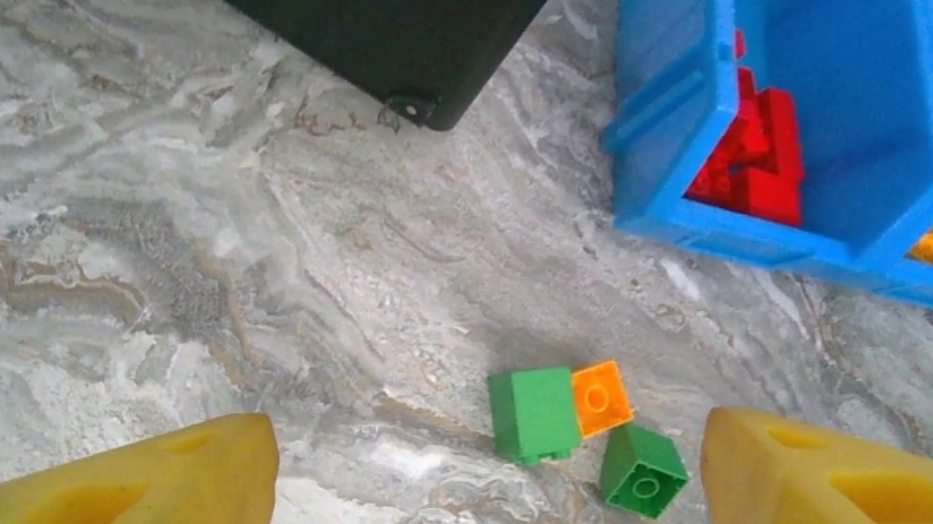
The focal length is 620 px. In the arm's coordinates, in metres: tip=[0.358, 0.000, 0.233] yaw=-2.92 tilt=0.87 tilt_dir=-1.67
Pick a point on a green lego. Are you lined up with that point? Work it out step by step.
Green lego: at (644, 475)
Going straight down, the gripper lands at: (321, 446)
Gap right in the picture ≈ 0.158 m
Gap up in the picture ≈ -0.013 m
Picture right, in the arm's axes = (cos(yaw), sin(yaw)) = (cos(-2.92), sin(-2.92)) = (-0.976, -0.220)
Picture up, in the arm's axes = (-sin(yaw), cos(yaw)) = (0.220, -0.976)
Move = gap right · picture right + gap up · picture up = 0.158 · (-0.976, -0.220) + (-0.013) · (0.220, -0.976) = (-0.157, -0.022) m
Goal = tip + move = (0.358, 0.000) + (-0.157, -0.022) = (0.201, -0.022) m
Length of the move = √((-0.157)² + (-0.022)²) = 0.159 m
Lined up (within 0.02 m)? 0.159 ≥ 0.02, so no
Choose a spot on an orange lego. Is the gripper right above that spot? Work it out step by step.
Orange lego: at (602, 404)
Going straight down, the gripper lands at: (321, 446)
Gap right in the picture ≈ 0.136 m
Gap up in the picture ≈ 0.021 m
Picture right, in the arm's axes = (cos(yaw), sin(yaw)) = (cos(-2.92), sin(-2.92)) = (-0.976, -0.220)
Picture up, in the arm's axes = (-sin(yaw), cos(yaw)) = (0.220, -0.976)
Move = gap right · picture right + gap up · picture up = 0.136 · (-0.976, -0.220) + 0.021 · (0.220, -0.976) = (-0.128, -0.050) m
Goal = tip + move = (0.358, 0.000) + (-0.128, -0.050) = (0.230, -0.050) m
Length of the move = √((-0.128)² + (-0.050)²) = 0.137 m
Lined up (within 0.02 m)? 0.137 ≥ 0.02, so no
